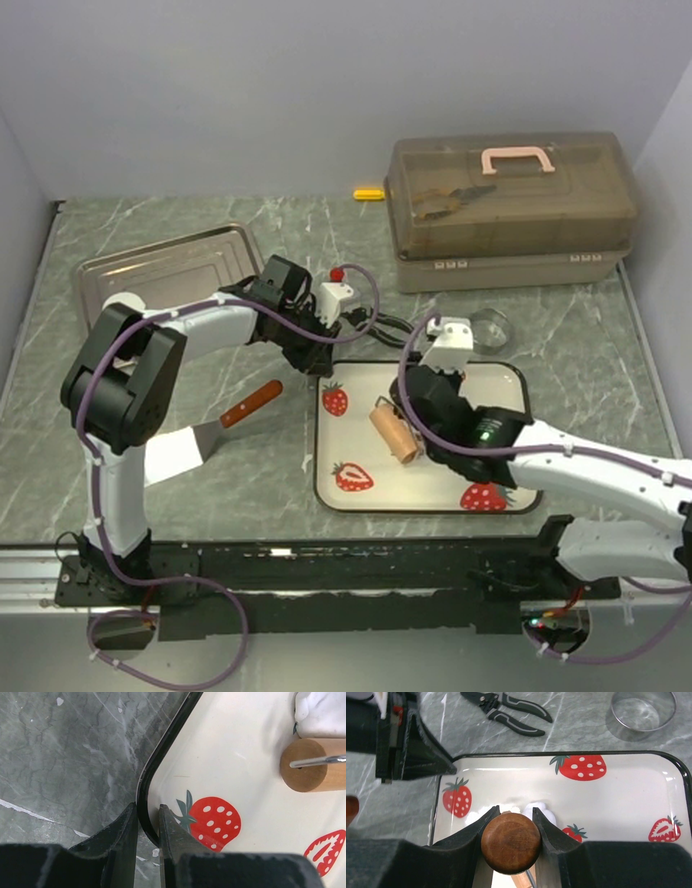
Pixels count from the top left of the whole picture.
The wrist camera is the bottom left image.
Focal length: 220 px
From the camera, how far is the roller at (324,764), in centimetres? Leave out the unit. 15.3
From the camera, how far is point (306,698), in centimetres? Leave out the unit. 16.5
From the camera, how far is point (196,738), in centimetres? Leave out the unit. 15.5
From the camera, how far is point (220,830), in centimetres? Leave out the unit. 17.9
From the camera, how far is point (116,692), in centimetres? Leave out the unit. 13.2
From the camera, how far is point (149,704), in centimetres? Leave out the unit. 14.1
